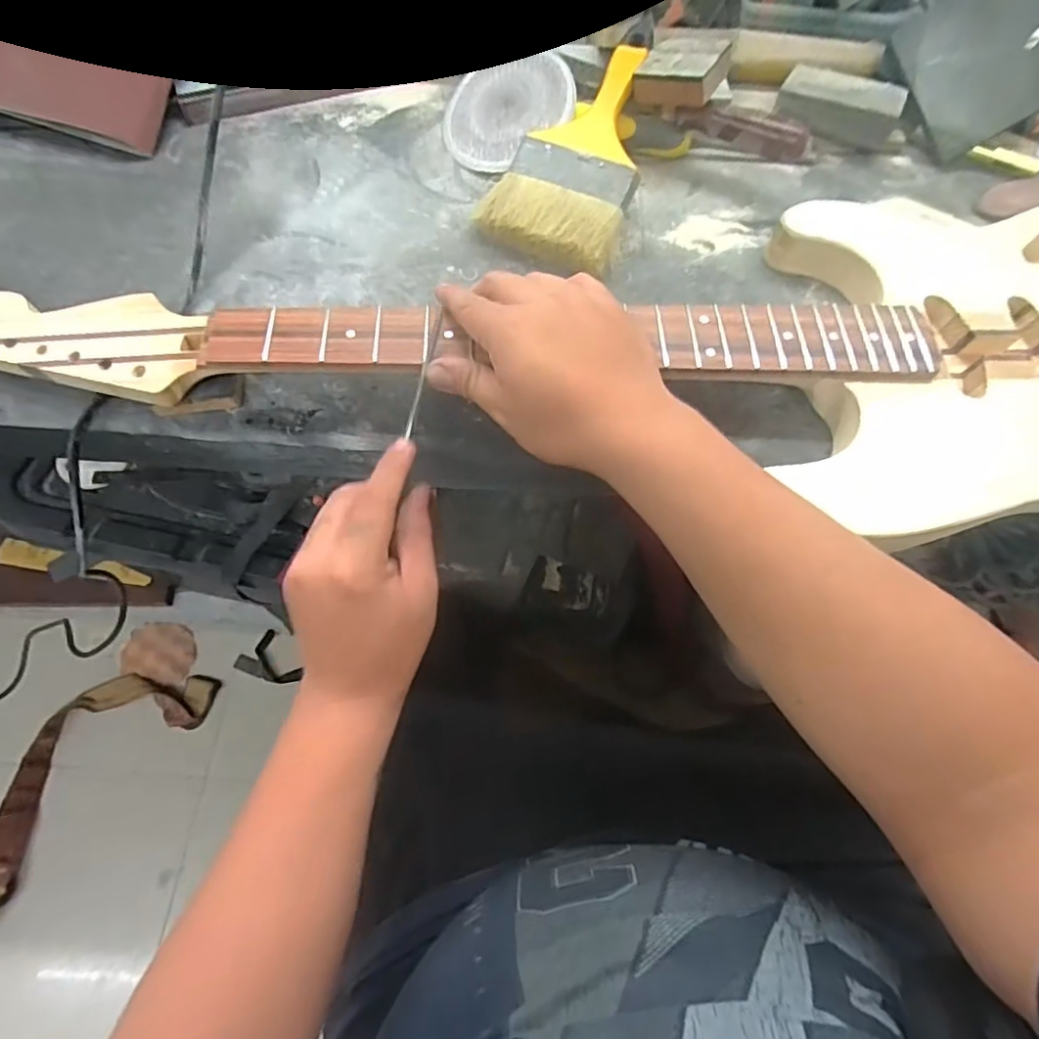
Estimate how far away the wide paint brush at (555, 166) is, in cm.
46.8
